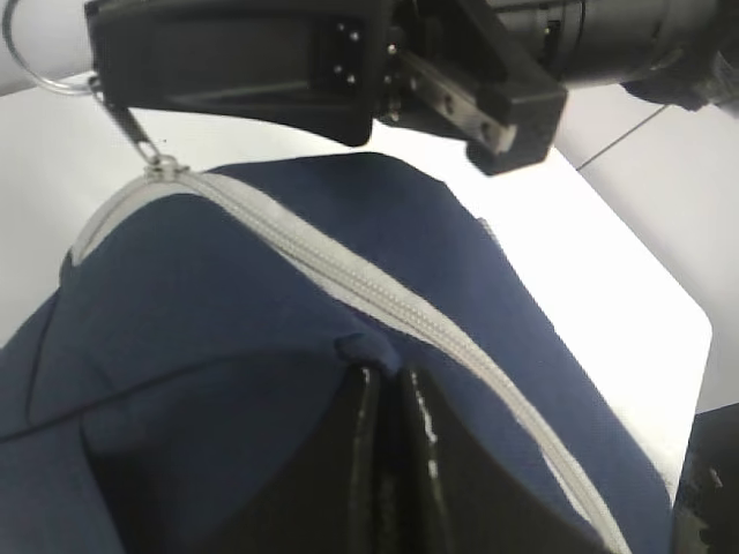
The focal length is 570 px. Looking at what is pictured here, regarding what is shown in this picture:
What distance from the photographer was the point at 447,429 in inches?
3.51

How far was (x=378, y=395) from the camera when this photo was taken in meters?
0.099

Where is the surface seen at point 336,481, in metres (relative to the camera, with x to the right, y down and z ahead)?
(-0.004, 0.030, 0.076)

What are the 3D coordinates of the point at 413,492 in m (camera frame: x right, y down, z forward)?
(0.006, 0.031, 0.076)

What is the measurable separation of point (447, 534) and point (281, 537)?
0.060 feet

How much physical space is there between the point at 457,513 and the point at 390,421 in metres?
0.030

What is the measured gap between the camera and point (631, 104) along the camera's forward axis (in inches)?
24.04

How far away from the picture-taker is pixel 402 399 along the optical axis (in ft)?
0.325

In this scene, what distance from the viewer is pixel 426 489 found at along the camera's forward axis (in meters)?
0.073

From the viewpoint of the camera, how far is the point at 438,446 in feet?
0.281

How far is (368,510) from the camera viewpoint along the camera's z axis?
7.0 cm

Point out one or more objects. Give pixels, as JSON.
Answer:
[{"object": "ring", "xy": [35, 64]}]

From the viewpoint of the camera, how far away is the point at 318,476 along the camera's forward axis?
0.251 feet
